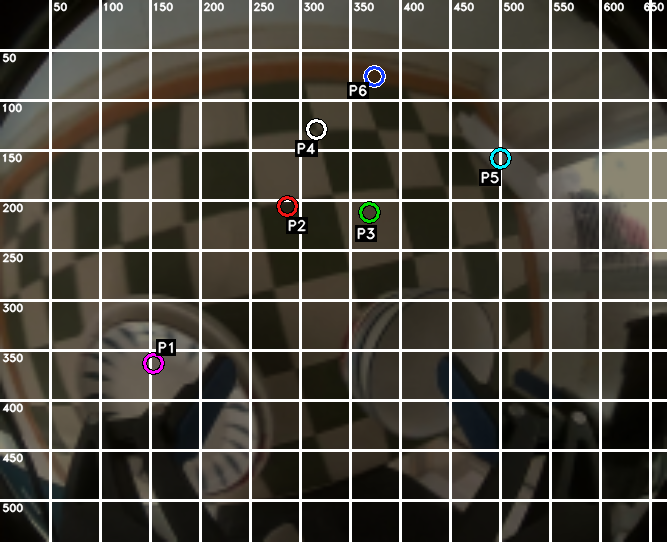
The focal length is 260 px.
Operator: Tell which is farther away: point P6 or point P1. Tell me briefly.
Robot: Farther: point P6
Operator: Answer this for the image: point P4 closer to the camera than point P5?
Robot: yes
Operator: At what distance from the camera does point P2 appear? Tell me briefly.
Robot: I'd say 233 millimeters.
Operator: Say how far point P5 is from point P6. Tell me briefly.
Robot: Close to 222 millimeters.
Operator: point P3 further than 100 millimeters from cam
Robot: yes
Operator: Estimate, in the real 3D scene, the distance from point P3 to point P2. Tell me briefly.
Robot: 82 millimeters
